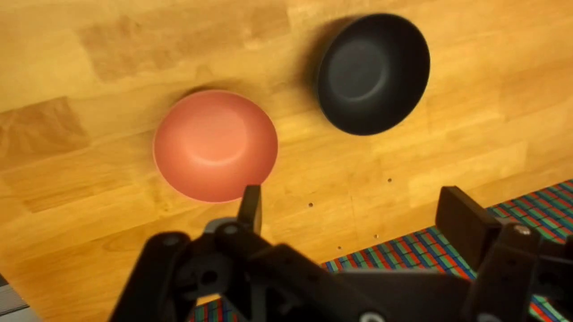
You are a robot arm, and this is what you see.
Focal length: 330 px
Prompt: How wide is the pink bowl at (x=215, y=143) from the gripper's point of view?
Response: Best guess: 6.7 inches.

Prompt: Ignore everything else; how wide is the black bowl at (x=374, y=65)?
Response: 6.4 inches or so.

